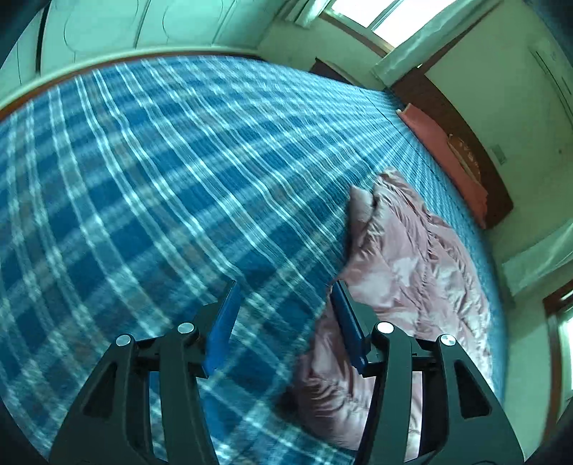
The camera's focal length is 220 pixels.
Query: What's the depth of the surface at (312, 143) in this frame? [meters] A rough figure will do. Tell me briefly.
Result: 0.27 m, roughly.
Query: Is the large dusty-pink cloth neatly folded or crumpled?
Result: Crumpled
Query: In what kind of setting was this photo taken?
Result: The photo was taken indoors, in a bedroom.
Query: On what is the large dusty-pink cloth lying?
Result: The dusty-pink cloth is lying on the blue plaid bed covering.
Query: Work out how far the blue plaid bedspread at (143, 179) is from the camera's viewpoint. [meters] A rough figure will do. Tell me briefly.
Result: 0.13 m from the camera.
